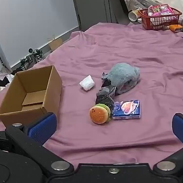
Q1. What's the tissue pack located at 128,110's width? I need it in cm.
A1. approx. 6.8 cm

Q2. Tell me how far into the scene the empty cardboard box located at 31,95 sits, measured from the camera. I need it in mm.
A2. approx. 587 mm

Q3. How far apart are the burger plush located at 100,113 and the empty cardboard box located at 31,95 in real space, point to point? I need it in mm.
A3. approx. 302 mm

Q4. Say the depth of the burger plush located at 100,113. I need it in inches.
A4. approx. 16.9 in

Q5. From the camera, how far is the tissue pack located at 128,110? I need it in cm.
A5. approx. 44.6 cm

